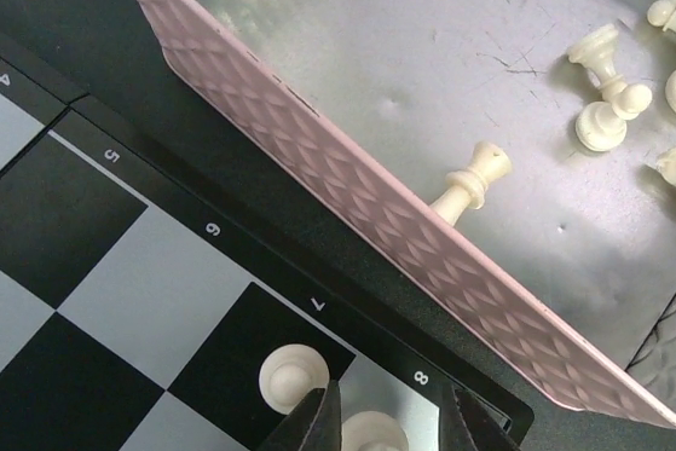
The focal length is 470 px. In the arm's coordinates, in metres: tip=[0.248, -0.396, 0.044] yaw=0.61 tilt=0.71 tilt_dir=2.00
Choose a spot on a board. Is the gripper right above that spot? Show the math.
Board: pixel (146, 302)
Spot straight below the gripper: (380, 406)
Gap right in the picture ≈ -0.056 m
Gap up in the picture ≈ 0.025 m
Picture right, in the arm's axes = (cos(yaw), sin(yaw)) = (cos(0.61), sin(0.61)) = (0.820, 0.573)
Picture up, in the arm's axes = (-sin(yaw), cos(yaw)) = (-0.573, 0.820)
Move = gap right × picture right + gap up × picture up = -0.056 × (0.820, 0.573) + 0.025 × (-0.573, 0.820) = (-0.060, -0.012) m
Goal = tip + move = (0.248, -0.396) + (-0.060, -0.012) = (0.188, -0.408) m
Distance to move = √((-0.060)² + (-0.012)²) = 0.061 m
Lined up (within 0.02 m)? 0.061 ≥ 0.02, so no
